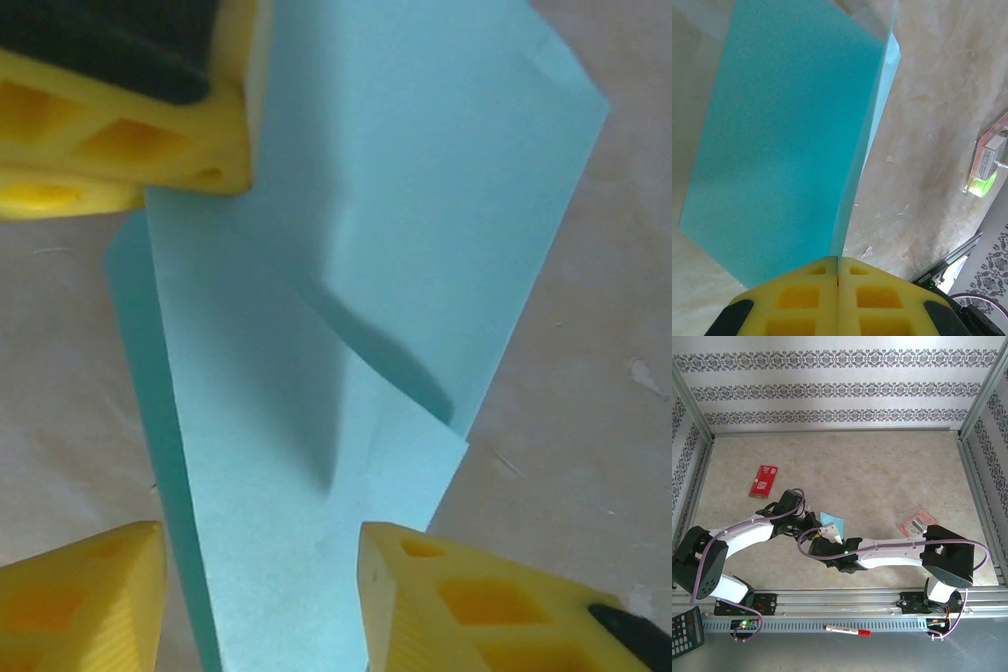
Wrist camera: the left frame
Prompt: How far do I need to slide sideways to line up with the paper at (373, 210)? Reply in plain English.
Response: Seen from the wrist camera, the paper at (373, 210) is offset from the fingertips by 2.7 centimeters to the right.

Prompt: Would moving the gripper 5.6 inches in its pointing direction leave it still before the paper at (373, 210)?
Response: No

